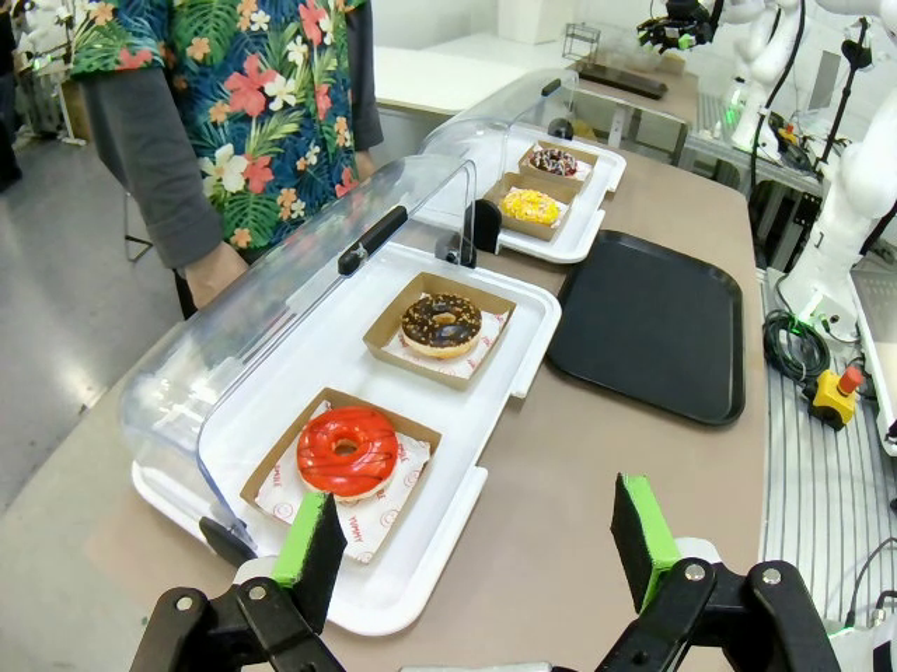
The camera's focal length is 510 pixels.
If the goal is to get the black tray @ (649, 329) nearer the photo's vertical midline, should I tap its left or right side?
right
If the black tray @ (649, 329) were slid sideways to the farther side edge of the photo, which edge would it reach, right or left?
left
